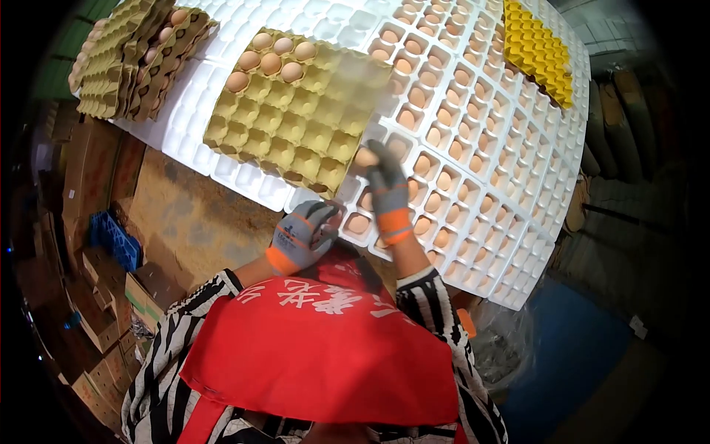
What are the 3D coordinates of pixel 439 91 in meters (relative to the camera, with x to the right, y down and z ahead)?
(0.173, -0.257, 0.398)

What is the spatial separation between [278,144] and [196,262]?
1.371 m

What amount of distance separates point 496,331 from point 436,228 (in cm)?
178.8

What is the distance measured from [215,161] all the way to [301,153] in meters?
0.195

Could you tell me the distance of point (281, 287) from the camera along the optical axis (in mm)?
264

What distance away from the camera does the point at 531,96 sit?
1.371 ft

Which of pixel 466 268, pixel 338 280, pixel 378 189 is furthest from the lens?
pixel 466 268

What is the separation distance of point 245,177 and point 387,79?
0.369m

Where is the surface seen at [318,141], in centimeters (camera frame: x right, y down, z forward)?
(-7.0, -13.6, 40.0)

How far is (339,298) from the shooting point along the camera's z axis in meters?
0.266

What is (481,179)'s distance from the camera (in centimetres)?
44.6

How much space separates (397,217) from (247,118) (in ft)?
1.124

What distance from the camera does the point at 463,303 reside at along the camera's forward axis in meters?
1.622

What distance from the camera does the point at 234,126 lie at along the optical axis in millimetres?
381

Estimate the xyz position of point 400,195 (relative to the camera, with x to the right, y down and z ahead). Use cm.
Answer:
(6.8, -3.0, 34.7)

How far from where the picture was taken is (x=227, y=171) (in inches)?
18.17

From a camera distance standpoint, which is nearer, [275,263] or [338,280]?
[275,263]

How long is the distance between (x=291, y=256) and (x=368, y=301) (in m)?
0.150

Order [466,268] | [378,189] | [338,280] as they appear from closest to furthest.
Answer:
[378,189]
[338,280]
[466,268]

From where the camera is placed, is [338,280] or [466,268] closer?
[338,280]

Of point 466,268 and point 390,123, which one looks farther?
point 466,268

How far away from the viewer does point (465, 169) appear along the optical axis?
0.437 metres

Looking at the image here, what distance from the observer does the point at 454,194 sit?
1.490ft
